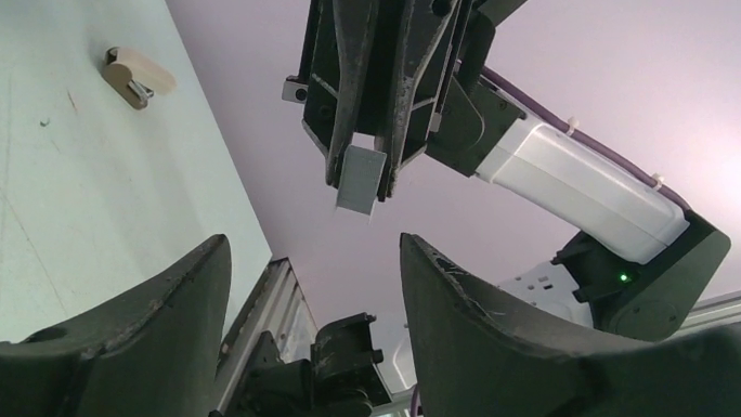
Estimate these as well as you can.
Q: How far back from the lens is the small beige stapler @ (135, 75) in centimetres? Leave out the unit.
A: 44.5
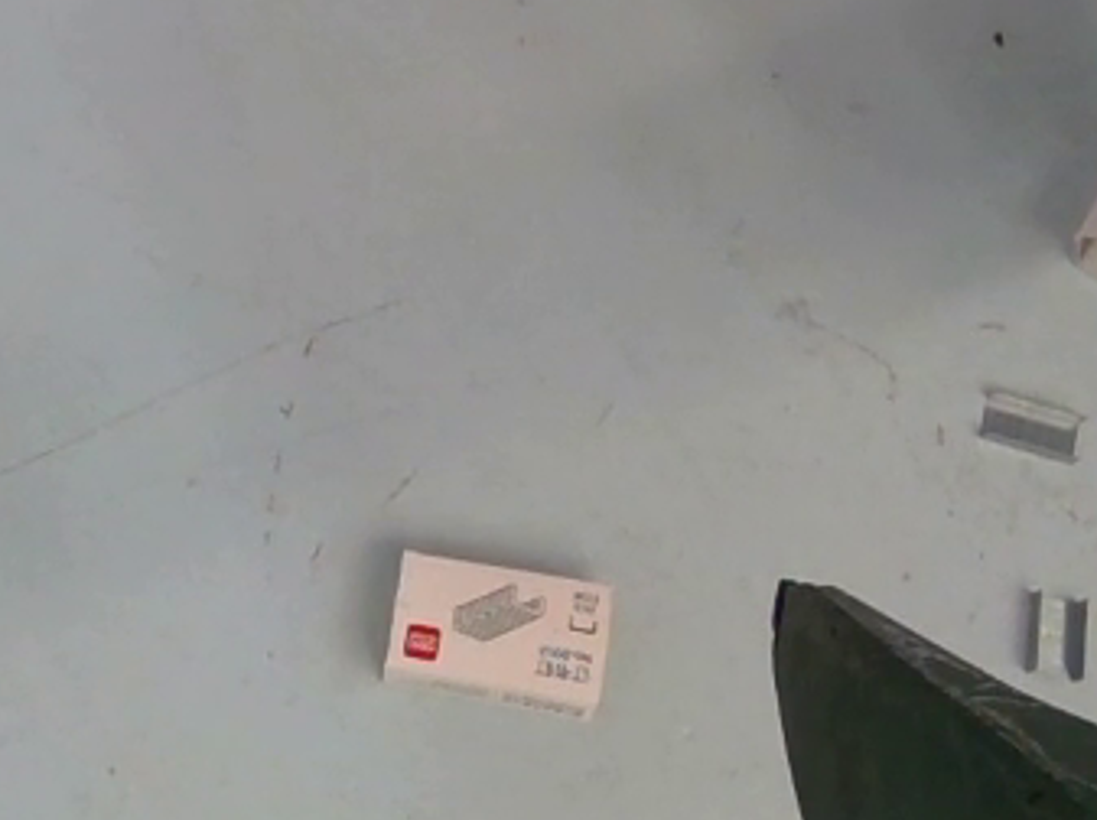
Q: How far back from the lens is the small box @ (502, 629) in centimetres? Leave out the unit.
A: 35.2
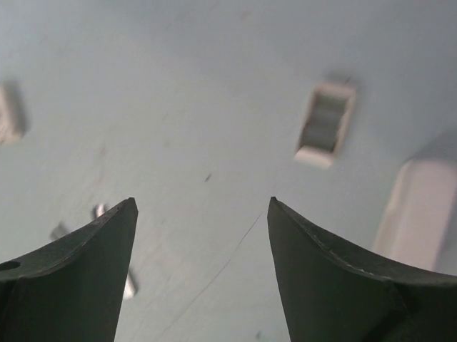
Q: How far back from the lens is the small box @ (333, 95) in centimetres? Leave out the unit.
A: 25.3
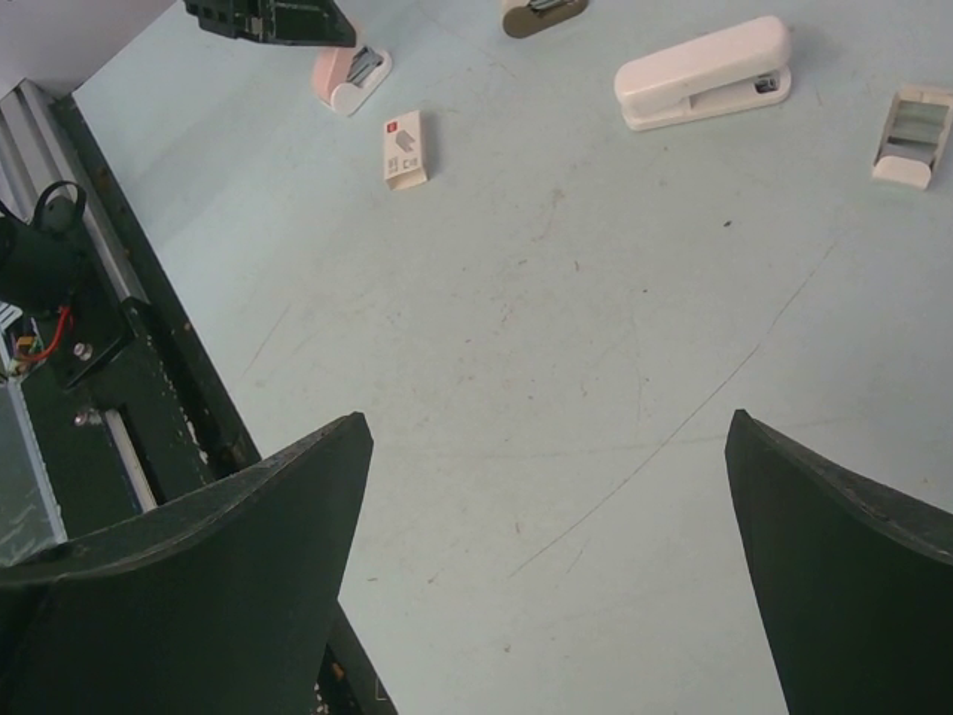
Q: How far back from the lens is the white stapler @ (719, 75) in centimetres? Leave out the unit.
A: 37.9
